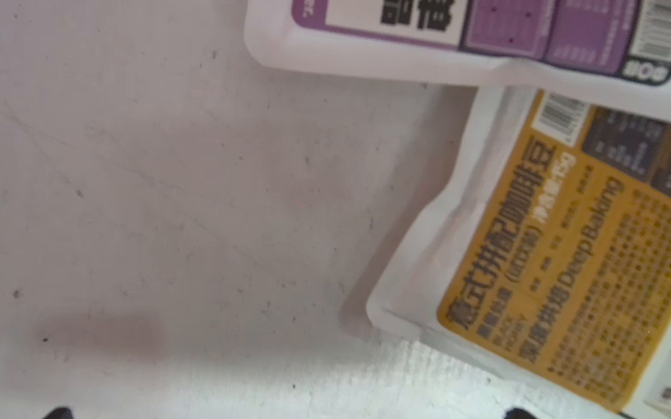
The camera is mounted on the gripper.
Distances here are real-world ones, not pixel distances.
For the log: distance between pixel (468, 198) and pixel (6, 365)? 136 mm
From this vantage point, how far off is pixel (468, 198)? 119 mm
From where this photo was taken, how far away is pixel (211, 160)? 113 mm
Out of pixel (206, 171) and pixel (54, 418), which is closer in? pixel (54, 418)
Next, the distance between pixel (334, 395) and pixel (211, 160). 75 mm
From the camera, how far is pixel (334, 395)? 133 mm
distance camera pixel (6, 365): 116 mm
